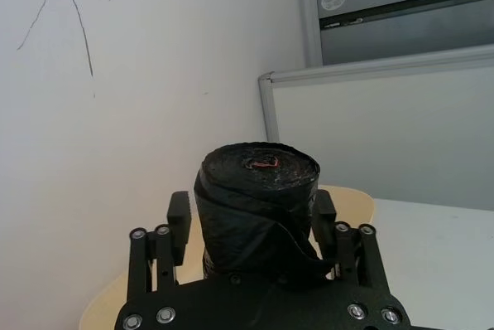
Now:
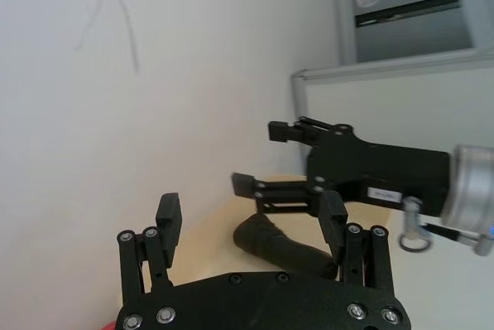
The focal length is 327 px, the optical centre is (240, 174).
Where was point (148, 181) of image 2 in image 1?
[108, 192]
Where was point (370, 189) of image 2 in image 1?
moved
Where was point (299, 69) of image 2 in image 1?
[266, 71]
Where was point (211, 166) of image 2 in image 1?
[176, 173]
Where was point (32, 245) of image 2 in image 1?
out of view
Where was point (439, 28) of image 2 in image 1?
[399, 32]
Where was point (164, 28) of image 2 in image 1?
[121, 27]
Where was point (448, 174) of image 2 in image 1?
moved
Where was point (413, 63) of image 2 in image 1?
[377, 66]
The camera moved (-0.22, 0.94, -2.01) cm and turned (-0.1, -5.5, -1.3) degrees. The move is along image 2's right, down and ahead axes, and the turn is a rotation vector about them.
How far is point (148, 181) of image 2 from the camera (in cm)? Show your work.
Match in image 1: (108, 192)
Lens distortion: small
With the camera's turn undone = (108, 192) rotated by (0.1, 5.5, 1.3) degrees = (143, 188)
Parallax in y = 188 - 181 = 7 px, too small to triangulate
Depth by eye ≈ 48.2 cm
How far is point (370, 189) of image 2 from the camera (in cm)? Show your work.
Match in image 1: it moved, so can't triangulate
Depth by eye ≈ 22.3 cm
